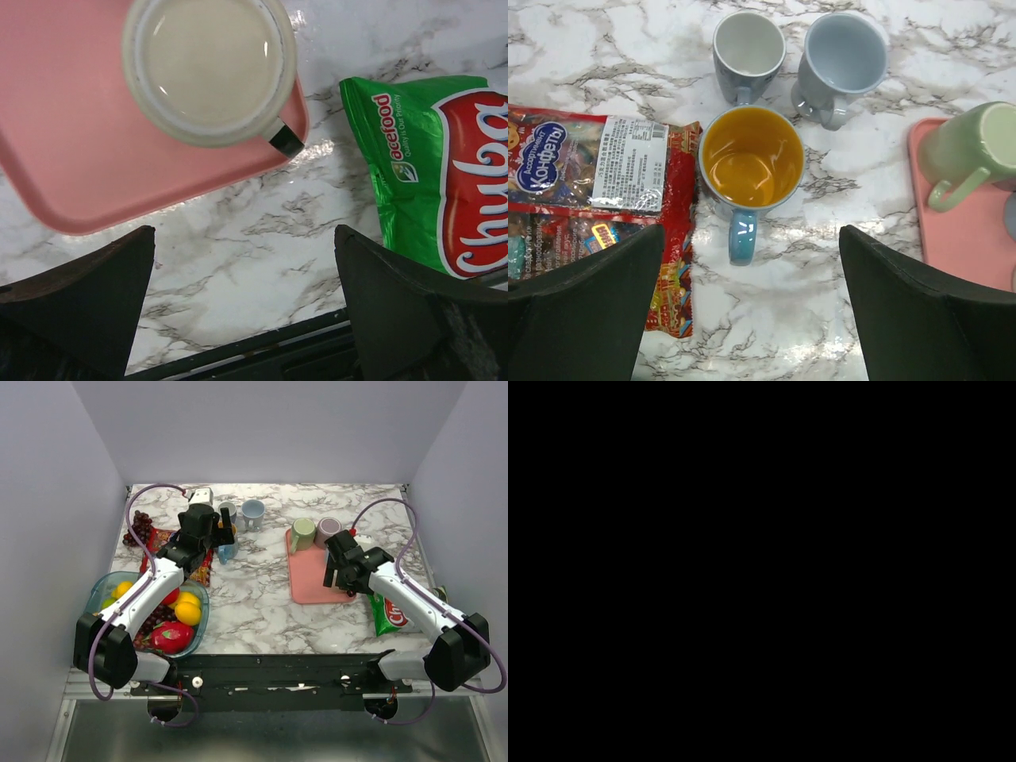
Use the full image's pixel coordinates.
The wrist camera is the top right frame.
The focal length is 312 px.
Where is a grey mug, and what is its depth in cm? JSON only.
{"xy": [748, 47], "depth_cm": 30.0}
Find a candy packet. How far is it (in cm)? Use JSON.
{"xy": [595, 175], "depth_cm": 28.1}
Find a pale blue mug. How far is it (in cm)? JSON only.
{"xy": [841, 56], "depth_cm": 33.2}
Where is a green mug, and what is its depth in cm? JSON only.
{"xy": [968, 155], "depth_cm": 32.4}
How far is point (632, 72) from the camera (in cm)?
35.6
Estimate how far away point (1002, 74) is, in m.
0.449
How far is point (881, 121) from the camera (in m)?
0.399
